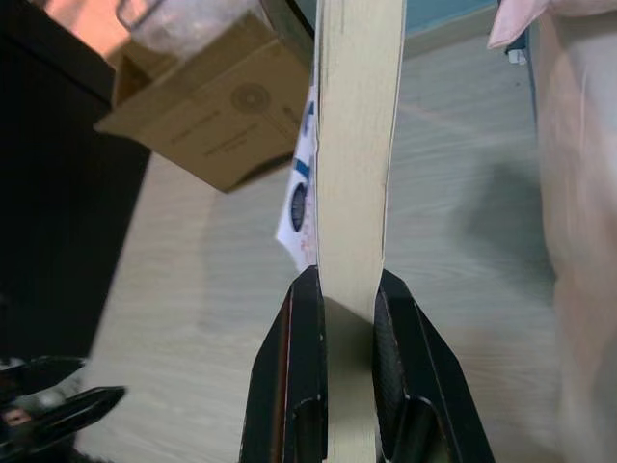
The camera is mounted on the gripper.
[INFO] the spot at (578, 55) z distance from camera: 320 millimeters.
[INFO] shallower of the spot at (588, 174) and the spot at (387, 376): The spot at (387, 376).
[INFO] farther of the spot at (206, 160) and the spot at (386, 309): The spot at (206, 160).
